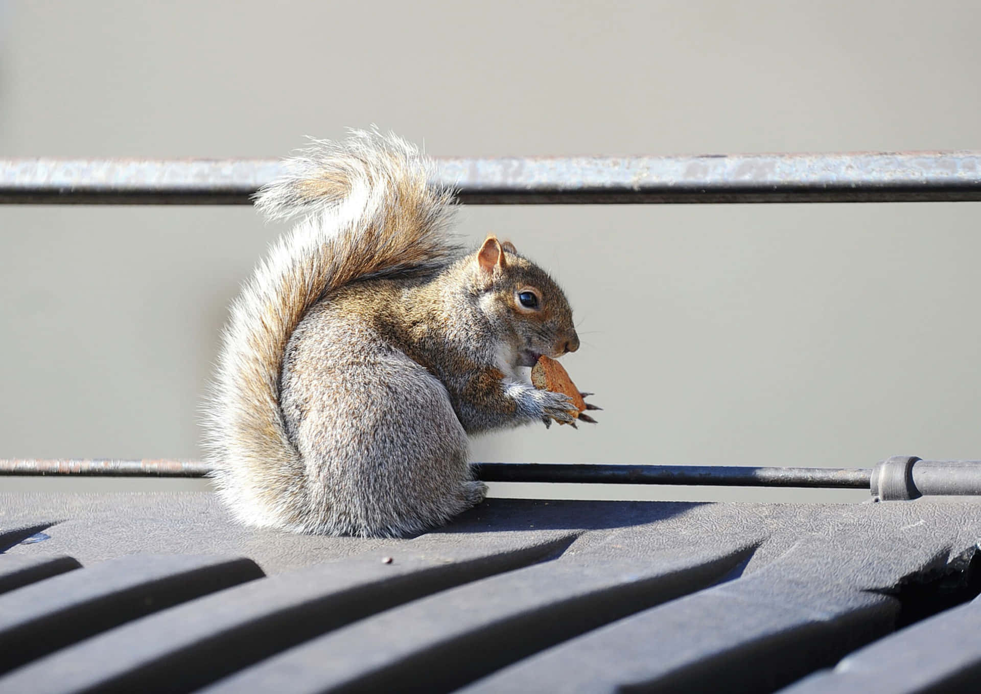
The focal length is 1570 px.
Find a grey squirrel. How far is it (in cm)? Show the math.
Location: (373, 351)
Edge pixels: (317, 531), (431, 163)
Span in pixels = √((431 - 317)² + (531 - 163)²) = 385 px
Real span ≈ 20.5 cm
Distance from the camera = focal length × real span / span in pixels = 1570 × 20.5 / 385 = 83.6 cm
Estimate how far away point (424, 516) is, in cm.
78.8
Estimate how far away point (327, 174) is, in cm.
87.9
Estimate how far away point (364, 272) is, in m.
0.87
